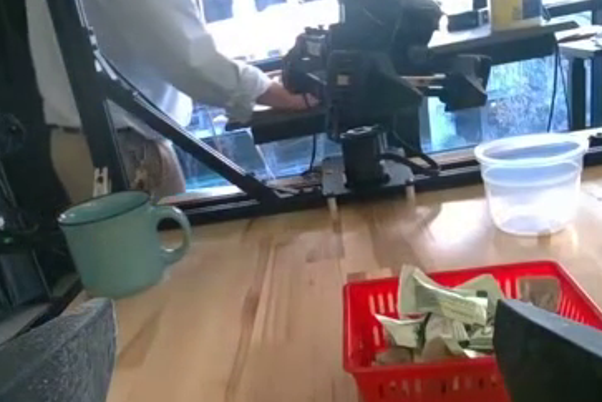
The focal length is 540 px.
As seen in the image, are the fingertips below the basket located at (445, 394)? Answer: no
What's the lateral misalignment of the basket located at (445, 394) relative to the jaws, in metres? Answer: right 0.098 m
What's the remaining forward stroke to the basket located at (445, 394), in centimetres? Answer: ~16.6 cm
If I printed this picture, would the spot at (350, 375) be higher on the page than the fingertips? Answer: no
